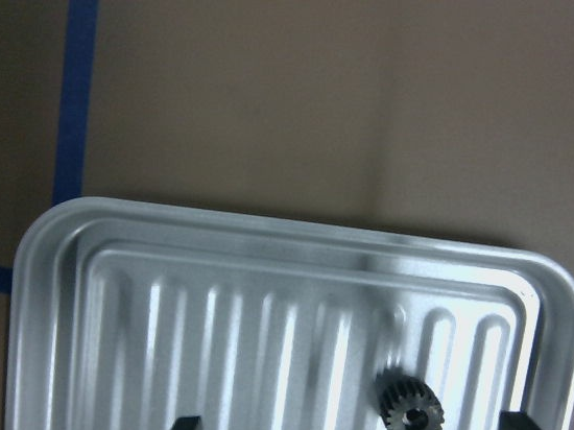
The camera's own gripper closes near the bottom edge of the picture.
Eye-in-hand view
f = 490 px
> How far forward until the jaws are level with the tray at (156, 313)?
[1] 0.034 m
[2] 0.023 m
2
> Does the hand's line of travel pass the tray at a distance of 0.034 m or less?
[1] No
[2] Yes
1
